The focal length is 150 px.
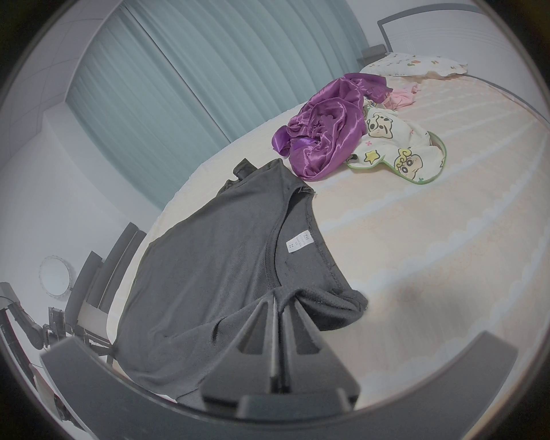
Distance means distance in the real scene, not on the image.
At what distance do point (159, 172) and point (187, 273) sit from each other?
6.958 ft

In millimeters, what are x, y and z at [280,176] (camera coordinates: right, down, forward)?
(11, -78, 255)

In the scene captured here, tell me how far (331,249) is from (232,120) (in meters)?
1.586

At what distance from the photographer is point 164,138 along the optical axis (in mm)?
1343

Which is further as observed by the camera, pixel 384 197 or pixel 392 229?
pixel 384 197

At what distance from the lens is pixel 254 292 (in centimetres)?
15.0

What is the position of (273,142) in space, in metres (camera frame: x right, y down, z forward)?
(-0.003, -0.188, 0.334)

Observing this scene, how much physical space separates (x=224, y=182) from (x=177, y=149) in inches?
61.36

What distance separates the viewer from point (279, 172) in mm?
262

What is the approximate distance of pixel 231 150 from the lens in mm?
867

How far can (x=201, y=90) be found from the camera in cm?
103.8

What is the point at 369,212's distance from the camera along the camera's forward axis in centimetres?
14.9

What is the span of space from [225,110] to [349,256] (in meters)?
1.624

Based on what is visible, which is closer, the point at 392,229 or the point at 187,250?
the point at 392,229

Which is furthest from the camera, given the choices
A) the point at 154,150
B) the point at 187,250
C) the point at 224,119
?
the point at 154,150

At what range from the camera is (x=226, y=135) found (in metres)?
1.378

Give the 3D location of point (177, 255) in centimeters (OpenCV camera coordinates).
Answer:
(-21.5, 7.8, 28.9)

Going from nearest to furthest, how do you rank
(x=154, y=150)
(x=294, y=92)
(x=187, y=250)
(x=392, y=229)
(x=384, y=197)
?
(x=392, y=229), (x=384, y=197), (x=187, y=250), (x=294, y=92), (x=154, y=150)

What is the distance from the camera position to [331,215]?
17.5 cm

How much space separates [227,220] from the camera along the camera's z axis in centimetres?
27.3

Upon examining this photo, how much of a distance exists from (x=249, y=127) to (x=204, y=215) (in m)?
1.348

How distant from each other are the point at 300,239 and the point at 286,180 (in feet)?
0.372

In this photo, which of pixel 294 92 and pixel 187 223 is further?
pixel 294 92
